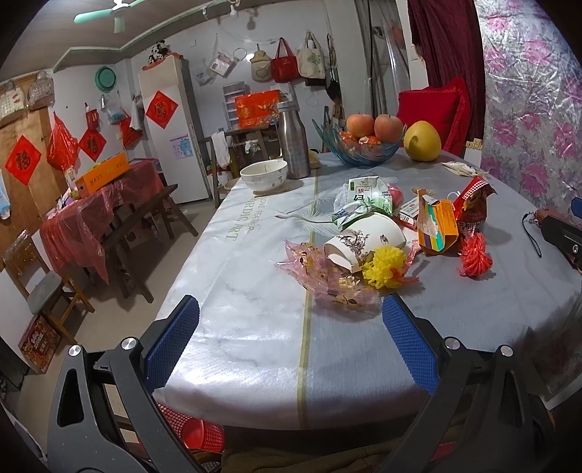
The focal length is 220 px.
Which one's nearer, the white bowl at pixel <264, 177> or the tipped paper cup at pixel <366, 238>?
the tipped paper cup
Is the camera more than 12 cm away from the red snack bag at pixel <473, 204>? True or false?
true
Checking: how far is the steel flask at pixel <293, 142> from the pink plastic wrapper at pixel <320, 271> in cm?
40.7 cm
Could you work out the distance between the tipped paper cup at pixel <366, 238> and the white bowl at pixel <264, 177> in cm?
29.4 cm
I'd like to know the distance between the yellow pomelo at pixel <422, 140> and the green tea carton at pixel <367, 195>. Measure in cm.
37.1 cm
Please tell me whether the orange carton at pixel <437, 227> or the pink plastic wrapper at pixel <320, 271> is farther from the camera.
the orange carton
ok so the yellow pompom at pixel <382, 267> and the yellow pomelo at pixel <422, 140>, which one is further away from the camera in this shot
the yellow pomelo
